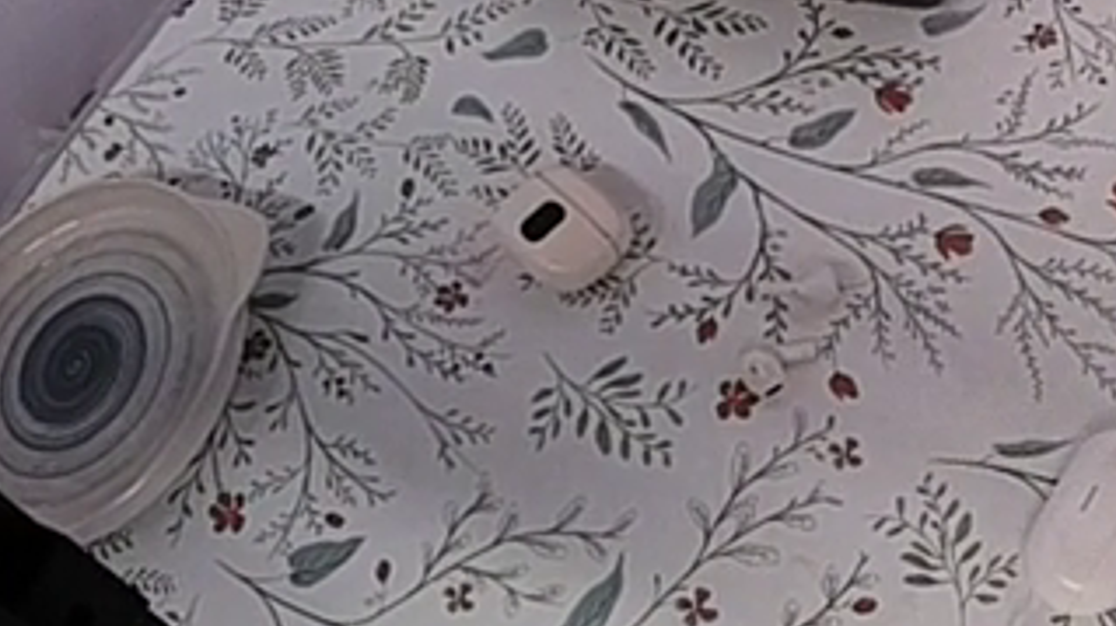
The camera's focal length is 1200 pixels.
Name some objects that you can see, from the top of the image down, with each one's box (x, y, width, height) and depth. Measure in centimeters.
- small white plastic piece: [497, 168, 133, 126], 45.4 cm
- small white plastic piece: [787, 262, 60, 88], 42.8 cm
- small white plastic piece: [738, 346, 49, 53], 42.1 cm

